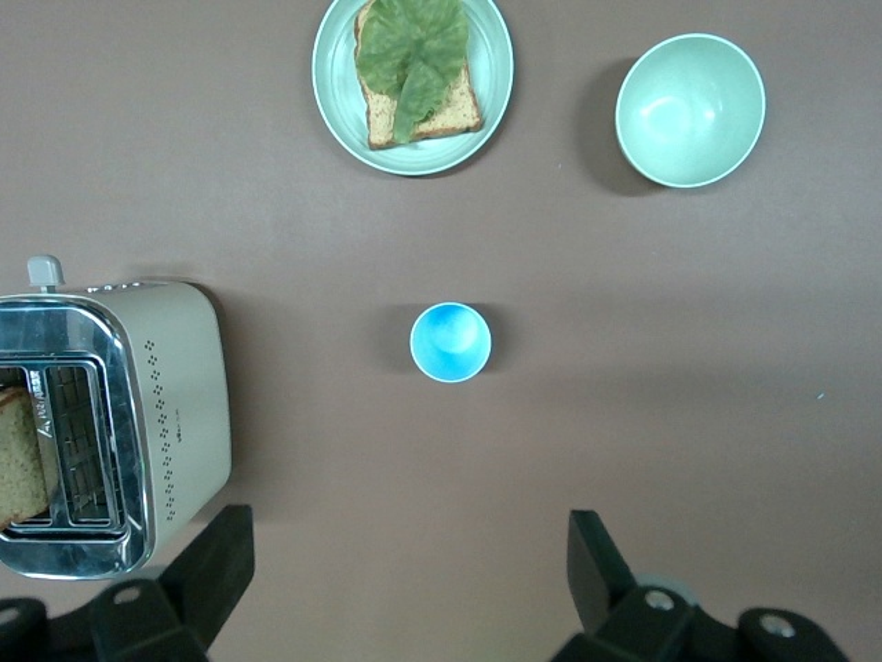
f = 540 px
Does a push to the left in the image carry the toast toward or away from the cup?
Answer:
Away from.
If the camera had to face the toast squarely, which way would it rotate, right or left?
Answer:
Left.
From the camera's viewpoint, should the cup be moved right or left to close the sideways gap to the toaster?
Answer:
Left.
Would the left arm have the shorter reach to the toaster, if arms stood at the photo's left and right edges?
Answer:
Yes.
